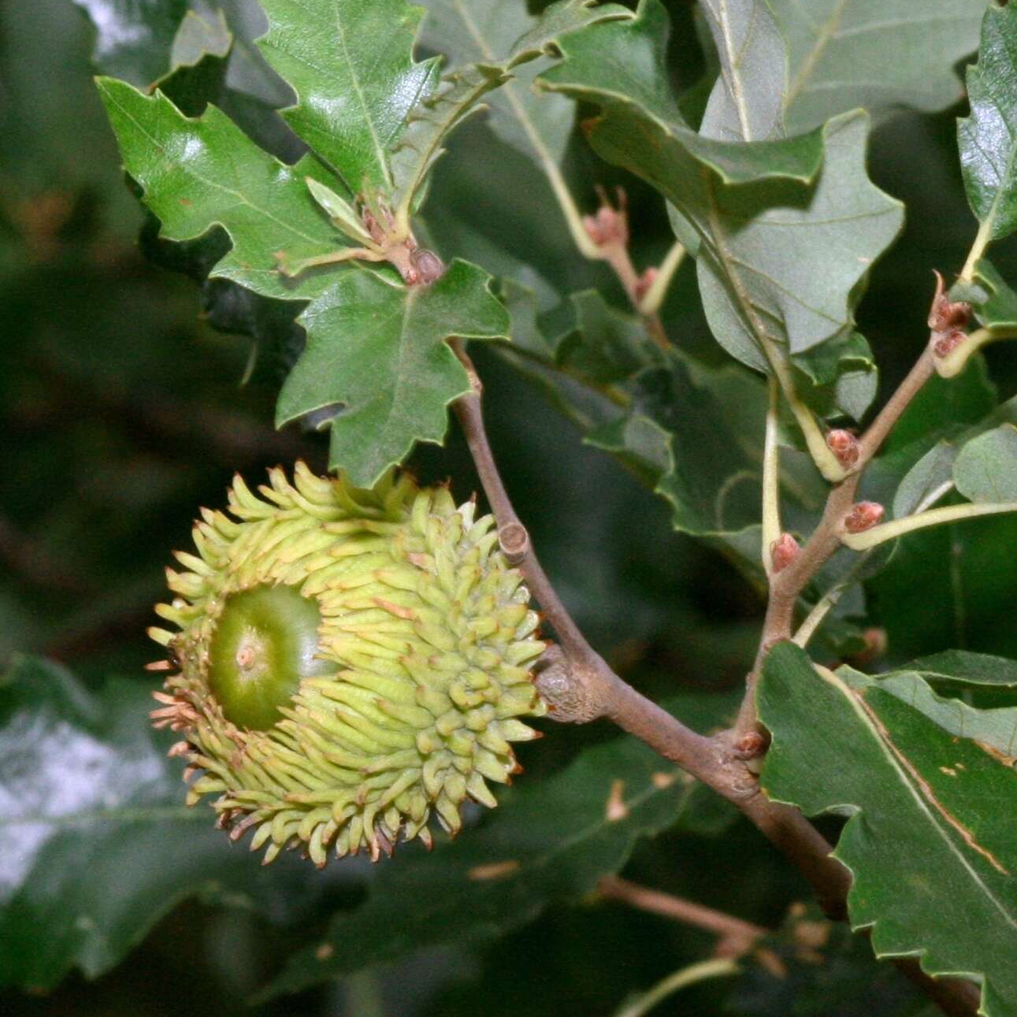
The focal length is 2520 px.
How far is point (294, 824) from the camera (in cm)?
23.1
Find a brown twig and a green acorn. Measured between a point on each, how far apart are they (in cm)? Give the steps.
Brown twig: pixel (669, 737), depth ≈ 23.2 cm
Green acorn: pixel (346, 664), depth ≈ 22.7 cm
Gap in the image plane ≈ 3.0 cm
Depth gap = 23.2 - 22.7 = 0.5 cm
Straight-line distance = √(gap in the image plane² + depth gap²) = √(3.0² + 0.5²) = 3.0 cm
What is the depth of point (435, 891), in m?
0.32
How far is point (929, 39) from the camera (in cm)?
28.2
